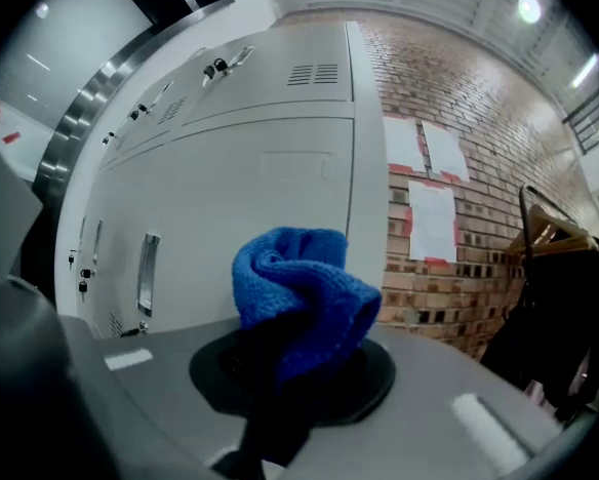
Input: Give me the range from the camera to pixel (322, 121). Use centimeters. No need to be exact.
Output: It's about 13 centimeters away.
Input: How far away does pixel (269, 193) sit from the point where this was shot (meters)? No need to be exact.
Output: Roughly 0.13 meters from the viewpoint.
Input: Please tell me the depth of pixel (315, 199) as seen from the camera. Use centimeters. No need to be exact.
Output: Its depth is about 12 centimeters.
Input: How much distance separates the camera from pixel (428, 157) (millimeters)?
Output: The camera is 507 millimeters from pixel (428, 157).
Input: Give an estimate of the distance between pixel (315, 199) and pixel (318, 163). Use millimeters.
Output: I get 34 millimeters.
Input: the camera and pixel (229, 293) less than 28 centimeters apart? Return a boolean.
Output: true
